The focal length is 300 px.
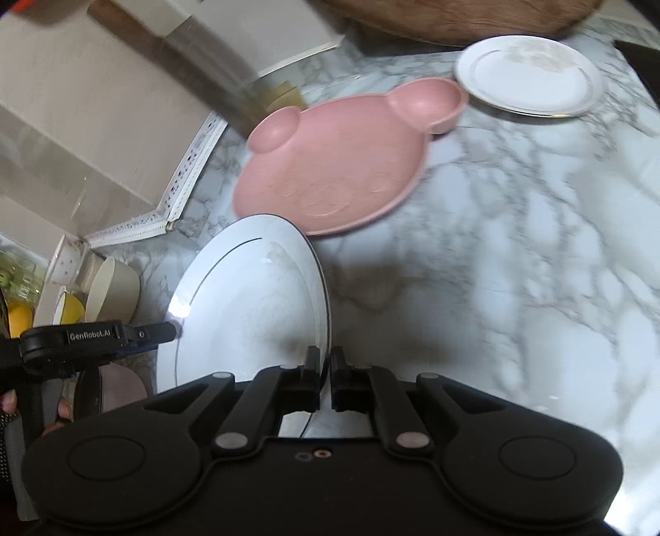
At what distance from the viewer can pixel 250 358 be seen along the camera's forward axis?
0.635 feet

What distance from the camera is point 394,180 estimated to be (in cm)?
22.7

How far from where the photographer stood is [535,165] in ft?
0.58

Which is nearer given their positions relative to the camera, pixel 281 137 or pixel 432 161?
pixel 432 161

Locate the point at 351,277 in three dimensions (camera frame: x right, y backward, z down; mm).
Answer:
(20, -223, -2)

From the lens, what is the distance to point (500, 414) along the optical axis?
0.06 meters

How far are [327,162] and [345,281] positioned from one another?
0.13 metres

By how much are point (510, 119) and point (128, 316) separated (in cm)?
50.5

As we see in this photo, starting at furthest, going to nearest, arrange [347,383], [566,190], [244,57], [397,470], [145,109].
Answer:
[244,57]
[145,109]
[566,190]
[347,383]
[397,470]

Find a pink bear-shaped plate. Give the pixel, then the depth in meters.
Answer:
[333, 172], 0.270 meters

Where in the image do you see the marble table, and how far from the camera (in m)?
(516, 248), 0.167 m

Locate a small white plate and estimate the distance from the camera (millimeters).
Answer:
(528,74), 201 millimeters

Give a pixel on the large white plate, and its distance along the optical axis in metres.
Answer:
(252, 305), 0.205 metres

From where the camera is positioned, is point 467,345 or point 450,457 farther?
point 467,345

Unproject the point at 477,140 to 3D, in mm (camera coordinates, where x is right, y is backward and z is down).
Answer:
(126, -209, -114)

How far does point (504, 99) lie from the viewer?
0.677ft

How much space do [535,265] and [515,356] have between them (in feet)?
0.19

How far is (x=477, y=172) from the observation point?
20.0 cm

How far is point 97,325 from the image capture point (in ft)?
0.52

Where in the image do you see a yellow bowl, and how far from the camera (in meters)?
[67, 309], 0.444 meters

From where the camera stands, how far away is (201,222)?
0.32 meters

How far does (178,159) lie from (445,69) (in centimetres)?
31.5
